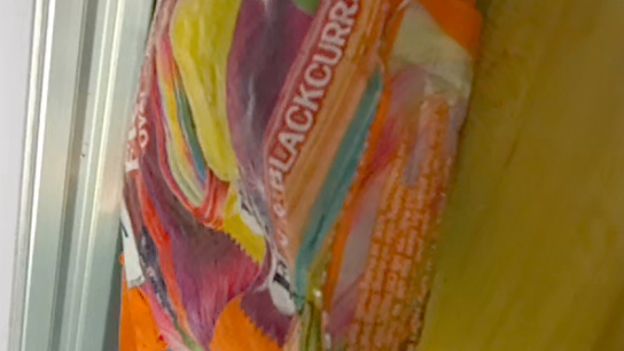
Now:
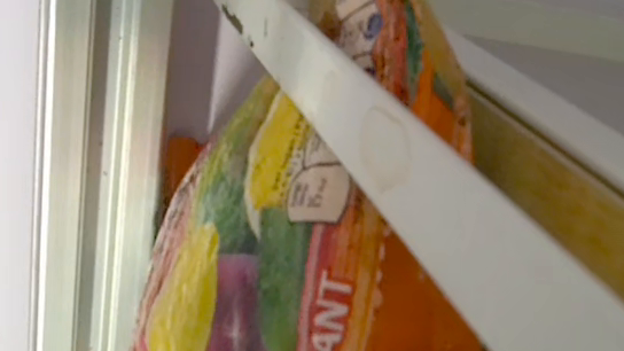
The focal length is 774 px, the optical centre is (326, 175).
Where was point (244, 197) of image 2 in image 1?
out of view
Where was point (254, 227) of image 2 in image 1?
out of view
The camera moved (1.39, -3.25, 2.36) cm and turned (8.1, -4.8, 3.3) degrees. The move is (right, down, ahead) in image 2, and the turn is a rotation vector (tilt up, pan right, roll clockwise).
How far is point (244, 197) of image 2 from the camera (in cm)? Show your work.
Same point in image 1: out of view, so can't triangulate
Depth by eye ≈ 12.8 cm
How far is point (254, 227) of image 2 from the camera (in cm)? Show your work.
Same point in image 1: out of view, so can't triangulate
Depth by eye ≈ 12.3 cm
